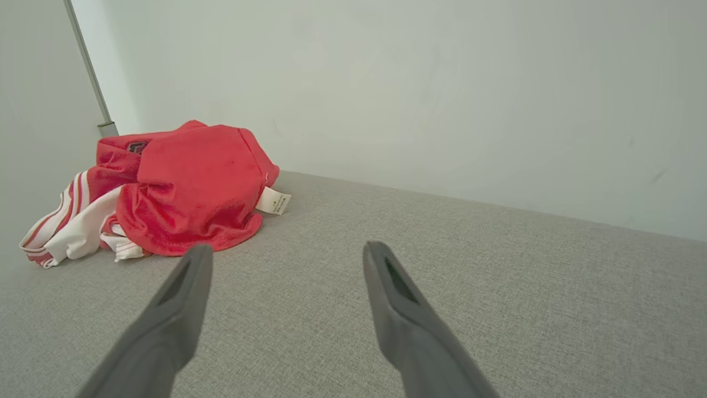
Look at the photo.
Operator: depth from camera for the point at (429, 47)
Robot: 57.2 centimeters
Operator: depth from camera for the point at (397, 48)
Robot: 59.8 centimeters
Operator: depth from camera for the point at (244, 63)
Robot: 77.0 centimeters
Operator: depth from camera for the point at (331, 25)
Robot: 64.3 centimeters
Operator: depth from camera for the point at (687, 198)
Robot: 46.9 centimeters
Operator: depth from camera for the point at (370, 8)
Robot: 59.9 centimeters
